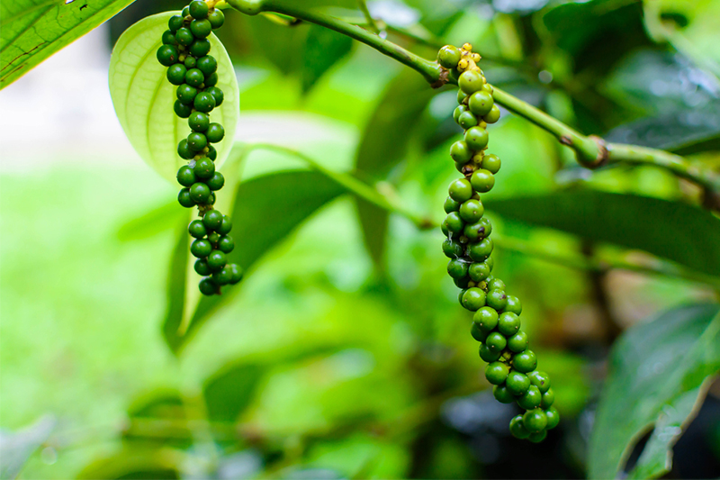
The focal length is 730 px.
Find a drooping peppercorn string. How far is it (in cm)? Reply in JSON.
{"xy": [481, 262], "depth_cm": 15.7}
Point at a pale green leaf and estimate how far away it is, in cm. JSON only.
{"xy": [158, 96], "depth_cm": 19.2}
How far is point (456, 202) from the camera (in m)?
0.156
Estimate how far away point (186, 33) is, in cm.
16.5
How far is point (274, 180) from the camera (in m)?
0.256
